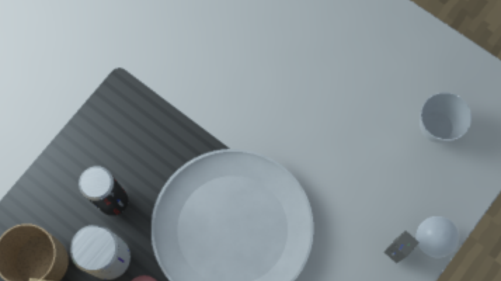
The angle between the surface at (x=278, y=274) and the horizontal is 25°.
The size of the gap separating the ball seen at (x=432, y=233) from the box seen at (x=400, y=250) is 0.011 meters.
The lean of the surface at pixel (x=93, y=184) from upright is 90°.
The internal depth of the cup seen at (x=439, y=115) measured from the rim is 0.058 meters.
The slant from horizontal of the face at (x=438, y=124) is 0°.
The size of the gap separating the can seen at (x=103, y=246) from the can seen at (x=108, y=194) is 0.033 meters.
